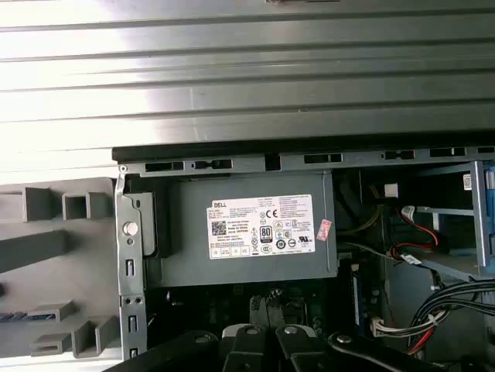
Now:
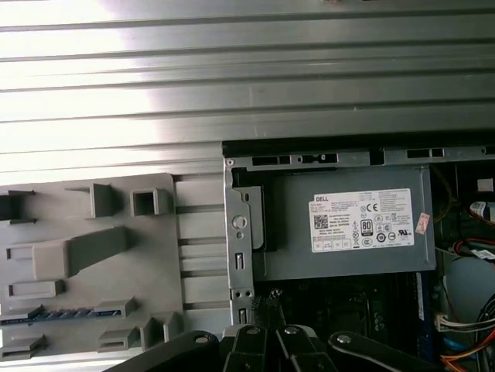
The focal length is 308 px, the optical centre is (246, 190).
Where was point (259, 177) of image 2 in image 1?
[152, 183]
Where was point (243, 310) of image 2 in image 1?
[133, 317]
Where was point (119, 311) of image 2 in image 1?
[53, 315]
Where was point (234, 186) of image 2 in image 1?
[126, 192]
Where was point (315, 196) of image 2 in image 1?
[213, 202]
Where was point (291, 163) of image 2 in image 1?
[184, 169]
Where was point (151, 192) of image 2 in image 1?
[84, 196]
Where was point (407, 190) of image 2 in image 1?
[309, 196]
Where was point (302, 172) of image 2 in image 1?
[198, 178]
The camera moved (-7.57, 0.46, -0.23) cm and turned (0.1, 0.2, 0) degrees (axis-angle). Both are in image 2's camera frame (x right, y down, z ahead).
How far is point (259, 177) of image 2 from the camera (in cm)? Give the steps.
Same point in image 1: (152, 183)
Lens distortion: small
Corrected for the turn = (152, 183) rotated by (-0.1, -0.2, 0) degrees = (151, 184)
Shift in x = 151 - 259 = -108 px
Pixels from centre = 151 - 246 = -95 px
Depth = (focal length * move right - pixels from centre * move ahead) / shift = (308 * (-7.57) - (-95) * (-0.23)) / (-108) = (-2331.56 - 21.85) / (-108) = -2353.41 / (-108) = 21.8 cm
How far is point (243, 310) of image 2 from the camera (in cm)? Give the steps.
Same point in image 1: (133, 317)
Lens distortion: small
Corrected for the turn = (133, 317) rotated by (-0.1, -0.2, 0) degrees = (132, 318)
Shift in x = 132 - 243 = -111 px
Pixels from centre = 132 - 246 = -114 px
Depth = (focal length * move right - pixels from centre * move ahead) / shift = (308 * (-7.57) - (-114) * (-0.23)) / (-111) = (-2331.56 - 26.22) / (-111) = -2357.78 / (-111) = 21.2 cm
